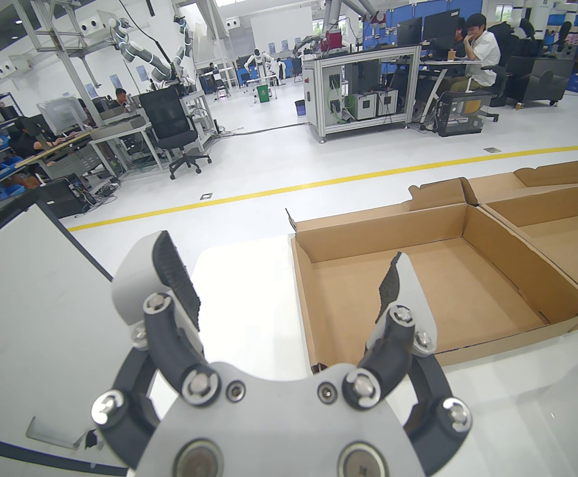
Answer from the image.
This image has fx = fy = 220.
- Tell me how far into the scene pixel [63, 133] sits, measured from the camera. (Unit: m)
- 2.98 m
- Tell me how far into the scene pixel [361, 277] sits, measured from the camera. (Unit: m)
- 0.37 m
- Tell me how far into the scene pixel [438, 124] sits, measured from the camera. (Unit: m)
- 2.63 m
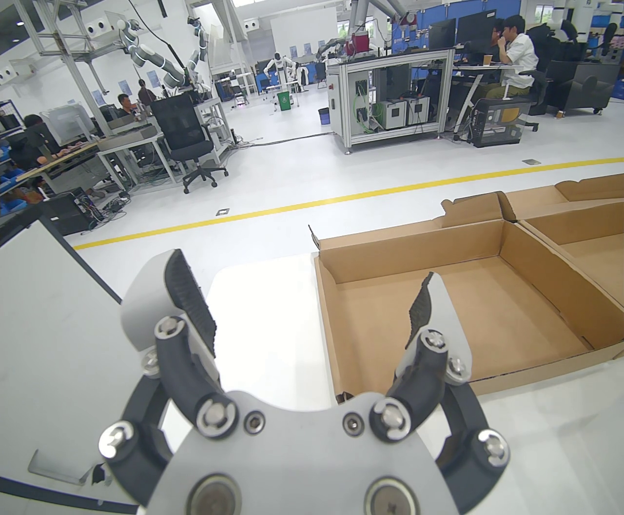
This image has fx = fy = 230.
- Tell me how far into the scene pixel [250, 87] sits, measured from the camera. (Unit: m)
- 6.01 m
- Tell me how far into the scene pixel [59, 187] sits, measured from the camera. (Unit: m)
- 2.66 m
- Tell me how far into the scene pixel [232, 55] sits, measured from the camera. (Unit: m)
- 5.31 m
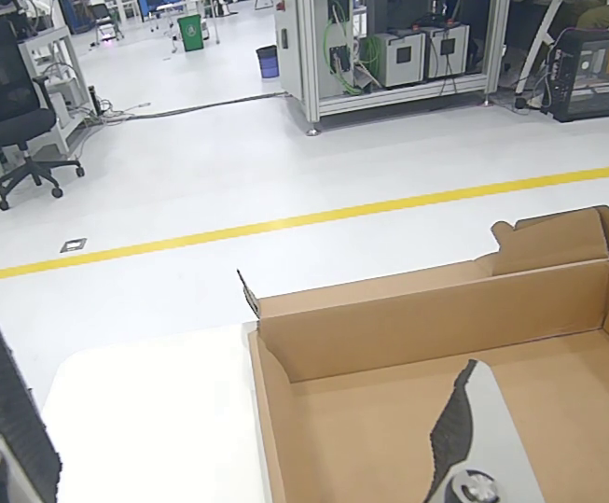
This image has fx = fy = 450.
- Tell me how far into the scene pixel [410, 111] sits, measured from the camera. (Unit: m)
- 3.43 m
- Tell me how far into the scene pixel [478, 196] sits, measured from the camera. (Unit: m)
- 2.29 m
- Tell me how far into the scene pixel [76, 371] sits, measured from the camera. (Unit: m)
- 0.43 m
